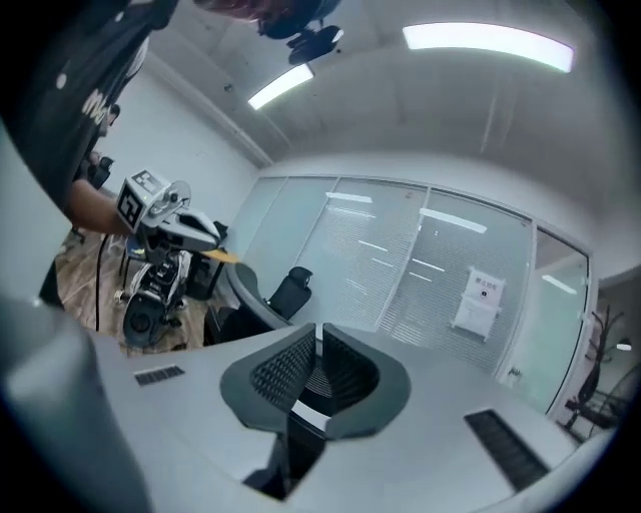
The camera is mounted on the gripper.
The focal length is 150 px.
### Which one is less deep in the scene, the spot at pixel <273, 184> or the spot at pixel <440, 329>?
spot at pixel <440, 329>

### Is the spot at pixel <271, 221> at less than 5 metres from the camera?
yes

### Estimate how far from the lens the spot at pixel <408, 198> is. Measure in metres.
1.36

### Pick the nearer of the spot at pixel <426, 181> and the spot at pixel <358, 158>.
spot at pixel <426, 181>

